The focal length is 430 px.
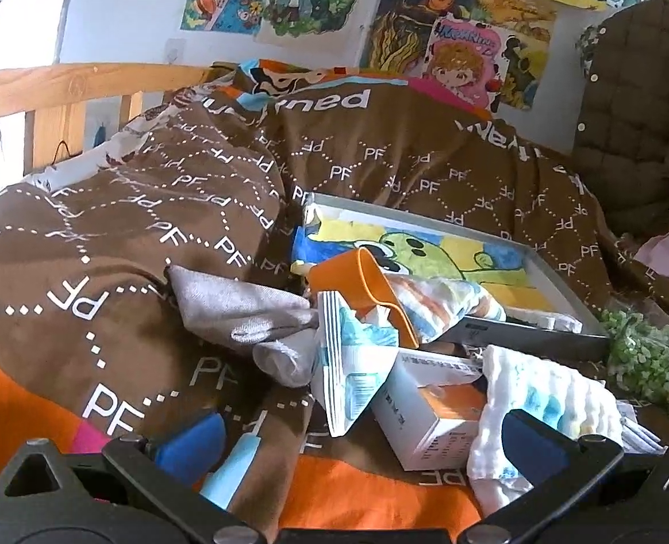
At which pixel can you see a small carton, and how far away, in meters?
(427, 413), 0.237 meters

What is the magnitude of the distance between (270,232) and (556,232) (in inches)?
19.24

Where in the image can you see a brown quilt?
(88, 234)

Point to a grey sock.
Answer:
(255, 315)

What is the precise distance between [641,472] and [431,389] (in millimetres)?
190

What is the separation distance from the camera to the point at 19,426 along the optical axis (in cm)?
15.3

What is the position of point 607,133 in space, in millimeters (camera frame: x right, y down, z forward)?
(642, -349, 838)

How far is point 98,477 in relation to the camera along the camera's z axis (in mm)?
77

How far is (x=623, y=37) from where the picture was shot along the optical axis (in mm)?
758

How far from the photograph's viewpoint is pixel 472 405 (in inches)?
10.10

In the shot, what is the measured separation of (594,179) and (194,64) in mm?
1144

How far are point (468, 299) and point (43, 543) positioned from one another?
0.364 m

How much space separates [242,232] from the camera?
0.410 metres

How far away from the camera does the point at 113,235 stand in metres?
0.272

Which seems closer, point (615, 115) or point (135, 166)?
point (135, 166)

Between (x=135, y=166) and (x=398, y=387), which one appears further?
(x=135, y=166)

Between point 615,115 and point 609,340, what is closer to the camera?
point 609,340

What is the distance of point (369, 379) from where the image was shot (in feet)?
0.756

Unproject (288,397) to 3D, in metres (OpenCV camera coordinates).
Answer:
(-0.028, 0.073, 0.245)

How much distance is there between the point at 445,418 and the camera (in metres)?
0.233
